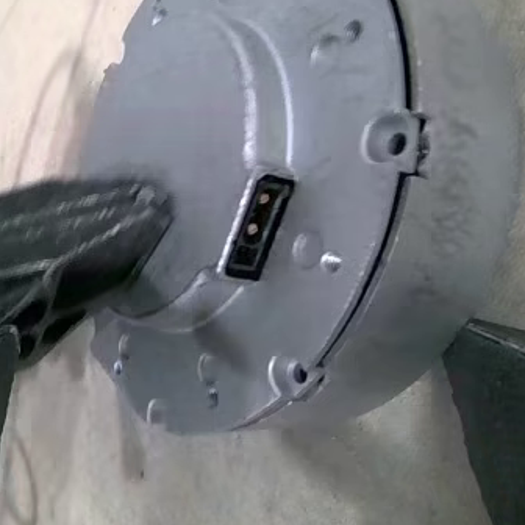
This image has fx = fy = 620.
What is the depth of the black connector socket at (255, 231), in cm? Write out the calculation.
Actual size ≈ 1.7 cm
Edges: (238, 278), (276, 176)
Size in pixels = sqrt((276 - 238)^2 + (278 - 176)^2) = 109 px
Distance from the camera = focal length * actual size / size in pixels = 620 * 1.7 / 109 = 9.7 cm
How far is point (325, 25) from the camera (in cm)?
9.0
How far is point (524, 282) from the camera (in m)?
0.090
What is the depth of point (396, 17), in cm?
8.1
